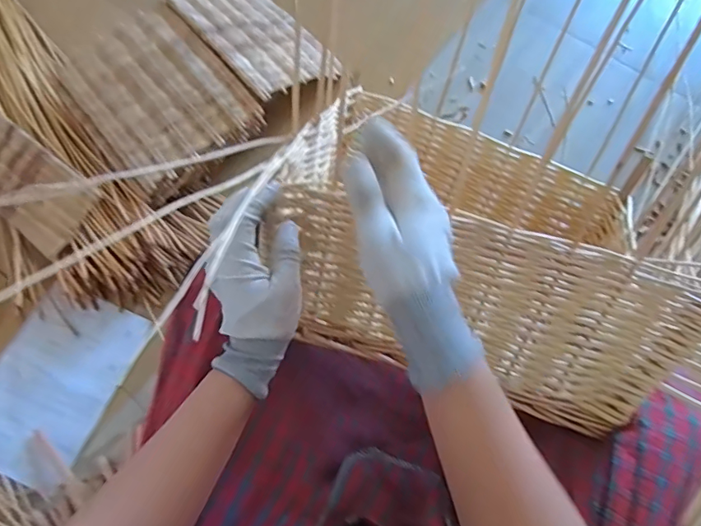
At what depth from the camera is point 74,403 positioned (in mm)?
900

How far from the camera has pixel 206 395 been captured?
0.44 m

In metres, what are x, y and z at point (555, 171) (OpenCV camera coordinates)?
(0.295, -0.132, 0.682)

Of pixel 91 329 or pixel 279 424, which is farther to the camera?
pixel 91 329

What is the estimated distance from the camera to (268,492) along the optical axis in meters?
0.51

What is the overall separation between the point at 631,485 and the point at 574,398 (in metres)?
0.09

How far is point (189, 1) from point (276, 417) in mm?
862

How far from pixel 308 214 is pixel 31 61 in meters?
0.94

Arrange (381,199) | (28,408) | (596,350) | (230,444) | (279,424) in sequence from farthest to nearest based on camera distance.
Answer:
1. (28,408)
2. (279,424)
3. (596,350)
4. (230,444)
5. (381,199)

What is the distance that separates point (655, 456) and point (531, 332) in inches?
6.90

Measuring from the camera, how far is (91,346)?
0.93m

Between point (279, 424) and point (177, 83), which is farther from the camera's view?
point (177, 83)

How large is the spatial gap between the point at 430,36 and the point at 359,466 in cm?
127.2

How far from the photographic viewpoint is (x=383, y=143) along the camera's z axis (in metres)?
0.37

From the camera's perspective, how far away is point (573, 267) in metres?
0.45

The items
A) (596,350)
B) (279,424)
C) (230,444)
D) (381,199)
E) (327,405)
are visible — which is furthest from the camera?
(327,405)

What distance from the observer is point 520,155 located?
2.247 ft

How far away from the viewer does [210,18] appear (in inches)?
38.51

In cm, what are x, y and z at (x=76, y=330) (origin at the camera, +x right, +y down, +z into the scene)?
(-50.6, 12.1, 93.6)

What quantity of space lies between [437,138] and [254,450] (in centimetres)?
47.6

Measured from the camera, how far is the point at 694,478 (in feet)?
1.65

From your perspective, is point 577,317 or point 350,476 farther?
point 350,476

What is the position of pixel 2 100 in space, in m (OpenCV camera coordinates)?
(-0.703, -0.333, 0.992)
